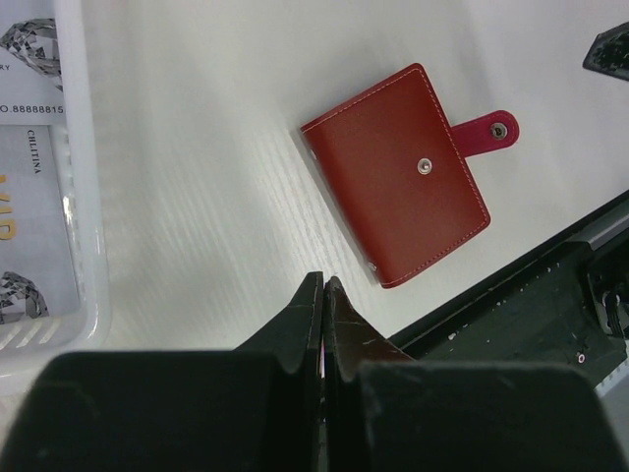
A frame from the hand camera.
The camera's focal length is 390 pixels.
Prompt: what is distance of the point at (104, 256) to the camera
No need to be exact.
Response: around 15 cm

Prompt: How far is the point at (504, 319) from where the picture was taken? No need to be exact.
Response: around 28 cm

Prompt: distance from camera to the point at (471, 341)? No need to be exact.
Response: around 27 cm

